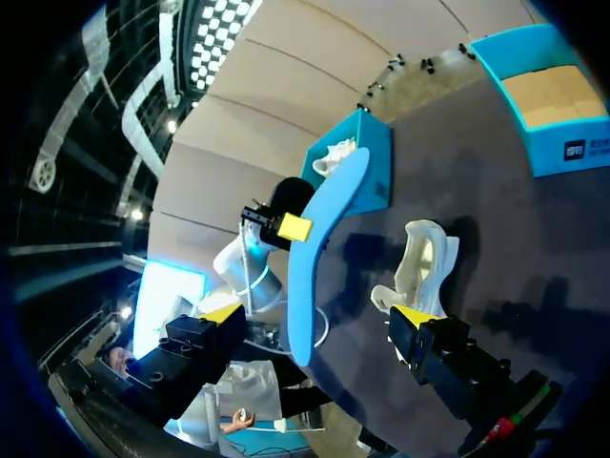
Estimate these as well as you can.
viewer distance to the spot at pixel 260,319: 2.102 meters
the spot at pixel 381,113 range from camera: 1.923 meters
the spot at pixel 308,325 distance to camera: 0.177 meters
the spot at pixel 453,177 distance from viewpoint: 0.378 meters
